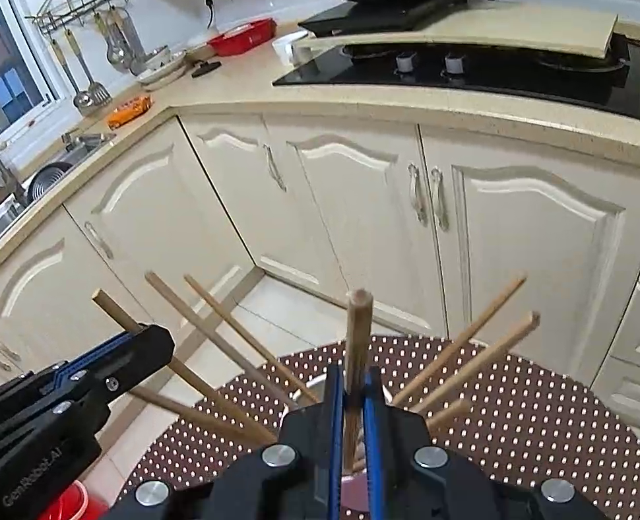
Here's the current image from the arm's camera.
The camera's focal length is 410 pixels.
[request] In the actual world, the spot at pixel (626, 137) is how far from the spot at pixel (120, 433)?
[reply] 157.0 cm
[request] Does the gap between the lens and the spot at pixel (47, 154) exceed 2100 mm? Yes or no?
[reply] No
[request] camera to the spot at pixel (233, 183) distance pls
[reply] 117.1 cm
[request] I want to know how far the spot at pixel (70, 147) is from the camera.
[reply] 121.4 cm
